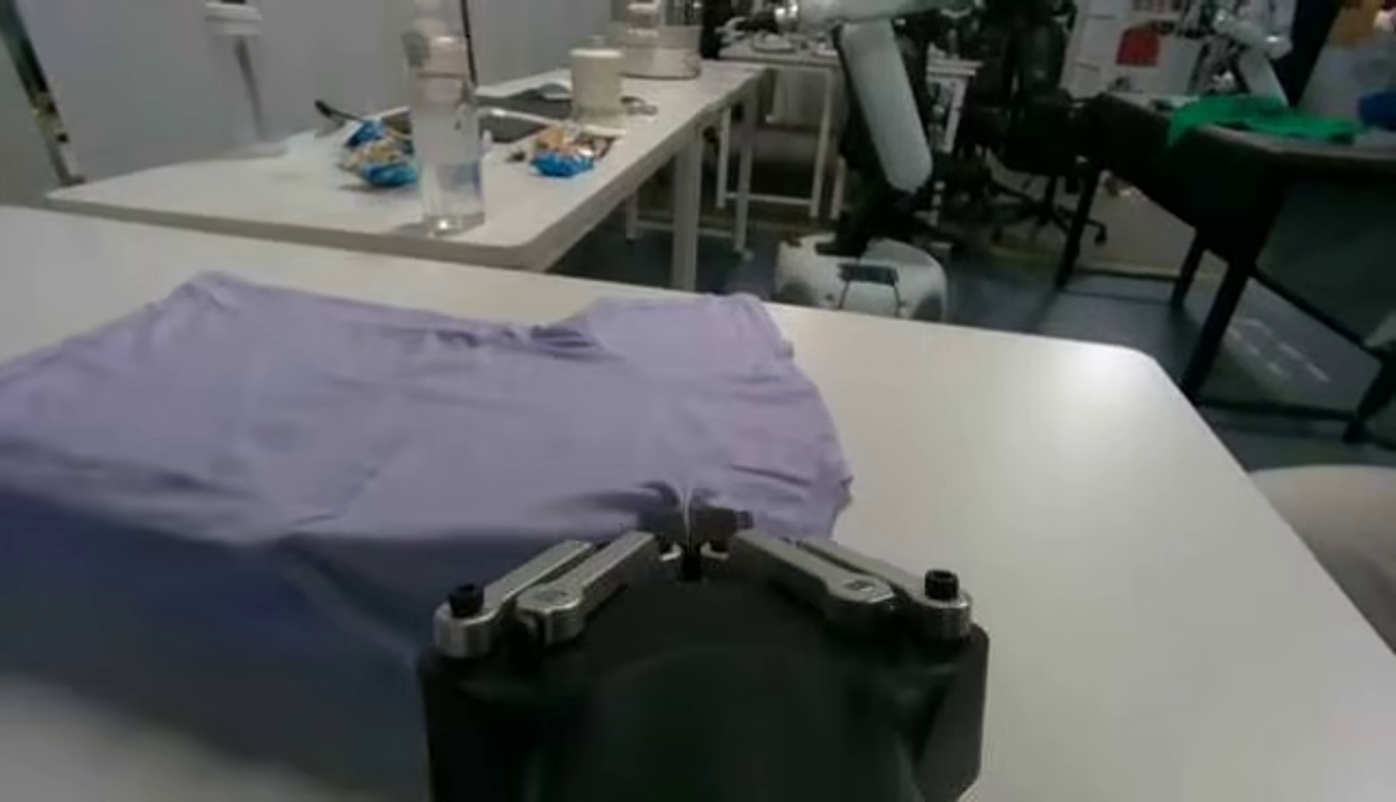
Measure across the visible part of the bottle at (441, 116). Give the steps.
Physical span ≈ 6.1 cm
Endpoints: (412, 119), (475, 113)
Apparent span = √((475 - 412)² + (119 - 113)²) = 63 px
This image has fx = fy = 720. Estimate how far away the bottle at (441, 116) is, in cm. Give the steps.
Depth = focal length × physical span / apparent span = 720 × 6.1 / 63 = 69.7 cm
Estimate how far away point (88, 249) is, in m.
0.656
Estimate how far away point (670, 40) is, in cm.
201.6
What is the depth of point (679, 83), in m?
1.980
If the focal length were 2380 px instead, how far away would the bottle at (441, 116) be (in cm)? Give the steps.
Depth = focal length × physical span / apparent span = 2380 × 6.1 / 63 = 230.4 cm
